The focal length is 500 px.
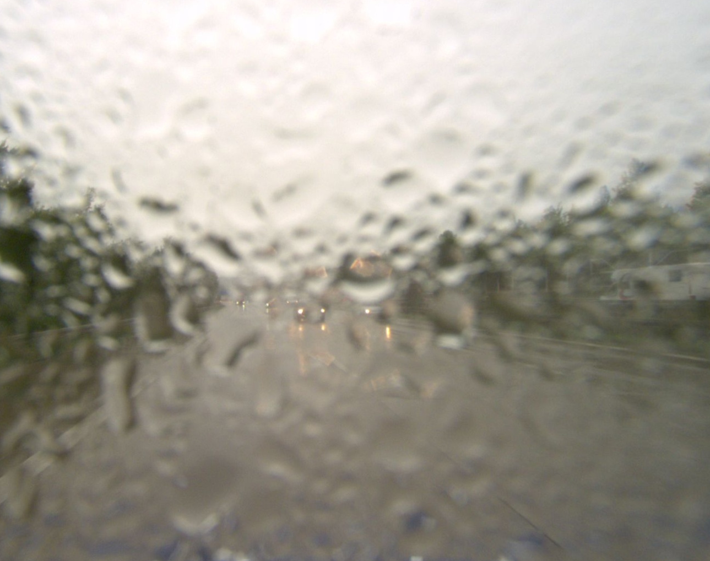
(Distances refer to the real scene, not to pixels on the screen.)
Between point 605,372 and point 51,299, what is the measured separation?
77.0ft

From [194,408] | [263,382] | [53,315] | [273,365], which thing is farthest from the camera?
[53,315]

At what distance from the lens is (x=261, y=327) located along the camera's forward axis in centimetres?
2611

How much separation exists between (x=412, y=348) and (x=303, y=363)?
4559mm

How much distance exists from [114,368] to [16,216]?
12914 millimetres

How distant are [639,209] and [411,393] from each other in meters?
60.8

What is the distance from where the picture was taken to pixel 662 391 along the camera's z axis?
354 inches

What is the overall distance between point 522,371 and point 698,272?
2414cm

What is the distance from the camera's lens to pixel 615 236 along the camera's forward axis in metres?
60.2

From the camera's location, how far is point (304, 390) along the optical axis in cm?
855

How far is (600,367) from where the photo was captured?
37.6 ft

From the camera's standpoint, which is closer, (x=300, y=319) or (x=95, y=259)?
(x=95, y=259)

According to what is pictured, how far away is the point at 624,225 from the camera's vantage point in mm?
60460

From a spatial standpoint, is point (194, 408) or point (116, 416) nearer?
point (116, 416)

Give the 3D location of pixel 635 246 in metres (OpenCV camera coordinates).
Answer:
(24.92, -2.97, 54.00)

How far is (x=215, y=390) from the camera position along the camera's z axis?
28.4 feet

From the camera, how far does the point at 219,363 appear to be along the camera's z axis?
1223 cm

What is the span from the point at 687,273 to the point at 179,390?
99.1ft

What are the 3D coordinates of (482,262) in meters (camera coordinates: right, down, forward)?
(18.16, -2.56, 84.10)

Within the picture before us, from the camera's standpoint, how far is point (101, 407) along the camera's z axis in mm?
7092

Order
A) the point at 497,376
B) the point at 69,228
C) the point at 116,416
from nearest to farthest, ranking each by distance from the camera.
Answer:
the point at 116,416 → the point at 497,376 → the point at 69,228

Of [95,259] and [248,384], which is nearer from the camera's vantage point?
[248,384]

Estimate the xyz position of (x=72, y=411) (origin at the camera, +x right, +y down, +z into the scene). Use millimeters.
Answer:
(-4362, 2011, 6867)
